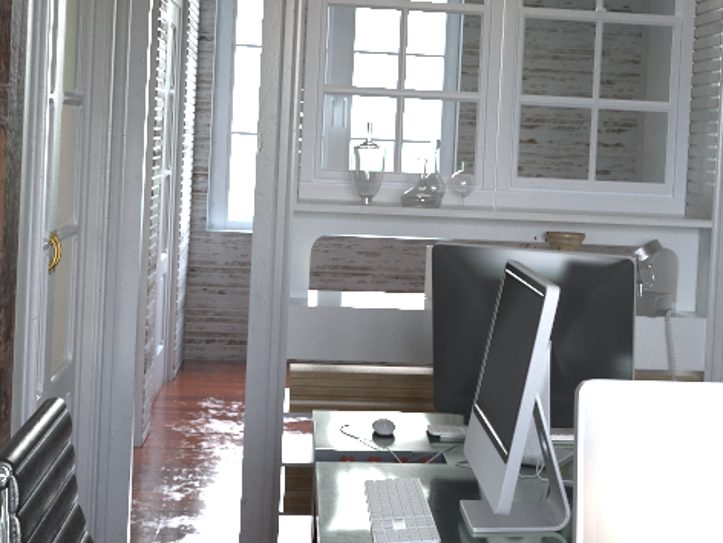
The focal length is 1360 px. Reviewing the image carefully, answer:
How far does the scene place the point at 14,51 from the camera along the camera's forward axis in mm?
3064

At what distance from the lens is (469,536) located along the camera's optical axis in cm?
255

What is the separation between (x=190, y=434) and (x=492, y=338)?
389cm

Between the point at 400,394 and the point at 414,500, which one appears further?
the point at 400,394

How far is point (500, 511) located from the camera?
242 cm

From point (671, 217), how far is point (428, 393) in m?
1.09

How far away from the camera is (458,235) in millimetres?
4924

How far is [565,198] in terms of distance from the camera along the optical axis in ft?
16.6

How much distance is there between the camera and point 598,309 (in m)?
3.06

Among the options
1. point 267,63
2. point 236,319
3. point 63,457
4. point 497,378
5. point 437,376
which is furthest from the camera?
point 236,319

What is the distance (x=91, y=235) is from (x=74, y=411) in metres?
0.57

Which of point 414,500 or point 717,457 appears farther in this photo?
point 414,500

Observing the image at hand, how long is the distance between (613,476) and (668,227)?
11.8ft

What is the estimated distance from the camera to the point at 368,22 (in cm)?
499

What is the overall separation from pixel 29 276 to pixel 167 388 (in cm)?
427

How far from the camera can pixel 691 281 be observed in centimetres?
498

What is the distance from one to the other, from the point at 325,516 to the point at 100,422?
2235 mm

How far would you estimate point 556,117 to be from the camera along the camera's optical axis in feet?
16.6

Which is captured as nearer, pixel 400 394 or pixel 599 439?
pixel 599 439

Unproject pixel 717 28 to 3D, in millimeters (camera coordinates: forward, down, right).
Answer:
(4743, -868, 1276)

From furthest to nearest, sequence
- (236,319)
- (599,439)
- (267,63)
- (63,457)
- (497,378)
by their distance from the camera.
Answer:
1. (236,319)
2. (267,63)
3. (497,378)
4. (63,457)
5. (599,439)

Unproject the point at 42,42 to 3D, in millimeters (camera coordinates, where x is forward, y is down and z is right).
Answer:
(3325, -558, -775)

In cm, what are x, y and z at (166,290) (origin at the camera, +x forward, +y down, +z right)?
(760, 10, -107)
